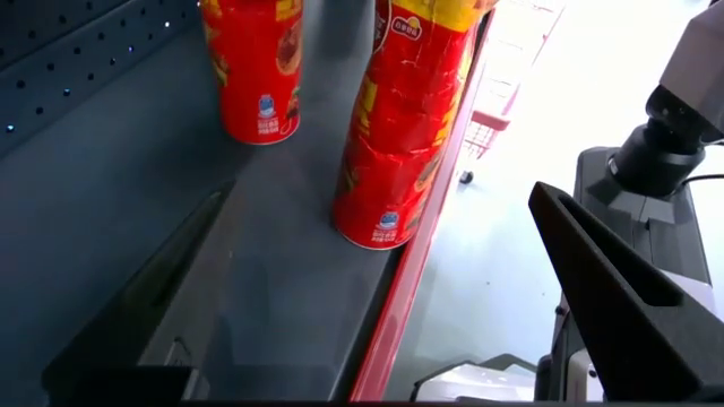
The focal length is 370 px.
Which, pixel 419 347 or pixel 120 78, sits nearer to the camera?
pixel 120 78

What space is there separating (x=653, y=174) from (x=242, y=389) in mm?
529

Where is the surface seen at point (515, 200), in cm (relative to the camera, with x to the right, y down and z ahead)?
(66.5, -4.4, 160.3)

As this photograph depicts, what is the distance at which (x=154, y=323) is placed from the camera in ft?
0.240

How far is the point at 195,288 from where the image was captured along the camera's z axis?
8.9cm

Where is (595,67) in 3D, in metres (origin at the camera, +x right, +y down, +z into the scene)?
(1.253, -0.771, 1.969)

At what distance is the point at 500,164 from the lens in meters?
1.737

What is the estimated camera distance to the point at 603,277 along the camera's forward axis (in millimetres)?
89

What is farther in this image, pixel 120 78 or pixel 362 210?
pixel 120 78

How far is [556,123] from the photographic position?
1.936 metres

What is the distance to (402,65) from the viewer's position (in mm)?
160

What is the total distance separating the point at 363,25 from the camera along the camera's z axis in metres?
0.429

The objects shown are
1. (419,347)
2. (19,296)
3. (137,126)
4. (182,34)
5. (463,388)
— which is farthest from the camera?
(419,347)

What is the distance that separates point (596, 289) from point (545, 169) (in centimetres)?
185.0

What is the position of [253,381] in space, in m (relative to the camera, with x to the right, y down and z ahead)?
(-0.059, 0.093, 0.202)

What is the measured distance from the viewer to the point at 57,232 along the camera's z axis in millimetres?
237

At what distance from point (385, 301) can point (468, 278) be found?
1.174m

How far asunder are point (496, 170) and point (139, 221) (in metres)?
1.664

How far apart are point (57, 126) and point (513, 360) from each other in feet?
3.557

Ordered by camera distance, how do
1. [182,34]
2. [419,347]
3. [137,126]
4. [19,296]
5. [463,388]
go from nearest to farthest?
[19,296] → [137,126] → [182,34] → [463,388] → [419,347]

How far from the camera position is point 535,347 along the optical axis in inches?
47.96

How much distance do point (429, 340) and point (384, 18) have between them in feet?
3.825

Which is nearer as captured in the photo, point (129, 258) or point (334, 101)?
point (129, 258)
